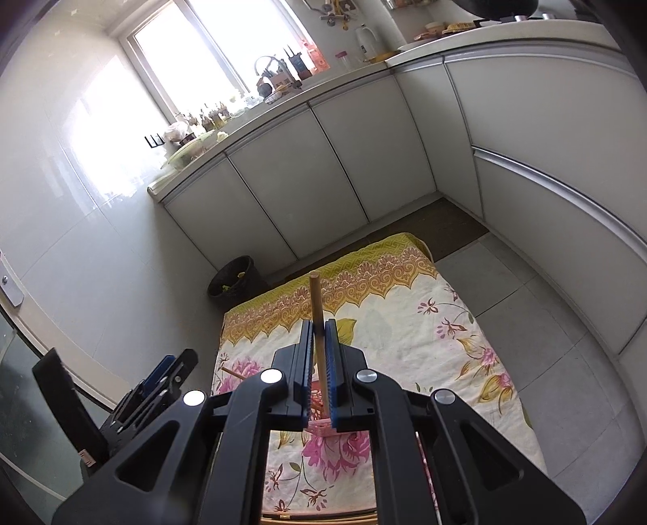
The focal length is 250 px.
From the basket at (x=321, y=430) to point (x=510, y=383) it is 31.1 centimetres.
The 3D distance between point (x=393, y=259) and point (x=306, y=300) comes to 24.4 centimetres.
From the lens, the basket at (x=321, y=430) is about 33.4 centimetres away.
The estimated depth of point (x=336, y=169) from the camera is 103.5 centimetres.
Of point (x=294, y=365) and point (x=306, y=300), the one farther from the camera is point (x=306, y=300).
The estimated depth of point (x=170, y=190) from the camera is 95.9 centimetres.
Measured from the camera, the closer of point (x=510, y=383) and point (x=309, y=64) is point (x=510, y=383).
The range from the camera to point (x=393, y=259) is 60.0 centimetres.
